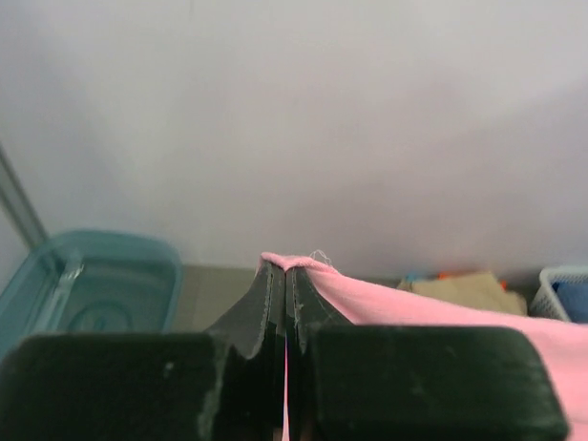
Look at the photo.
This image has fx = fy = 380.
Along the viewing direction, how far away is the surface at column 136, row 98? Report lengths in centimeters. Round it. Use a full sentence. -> From the viewpoint of this photo, the surface at column 136, row 98 is 45 centimeters away.
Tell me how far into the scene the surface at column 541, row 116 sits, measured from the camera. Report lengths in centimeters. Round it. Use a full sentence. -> The distance between the lens and the surface at column 541, row 116 is 49 centimeters.
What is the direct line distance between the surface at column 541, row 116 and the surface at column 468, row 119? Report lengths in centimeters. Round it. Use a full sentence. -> In the real scene, the surface at column 541, row 116 and the surface at column 468, row 119 are separated by 10 centimeters, point to point.
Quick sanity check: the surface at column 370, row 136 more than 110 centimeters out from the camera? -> no
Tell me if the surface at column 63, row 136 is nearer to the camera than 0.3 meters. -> no
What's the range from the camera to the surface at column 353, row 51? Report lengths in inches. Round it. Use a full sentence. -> The distance from the camera to the surface at column 353, row 51 is 16 inches.
